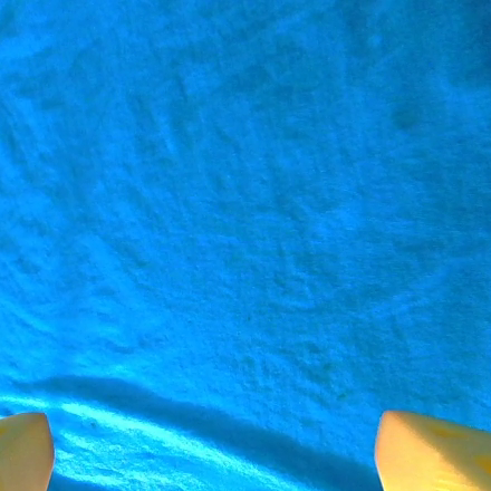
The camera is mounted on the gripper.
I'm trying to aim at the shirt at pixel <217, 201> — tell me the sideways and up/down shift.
Slide 0.003m to the right and 0.010m up.
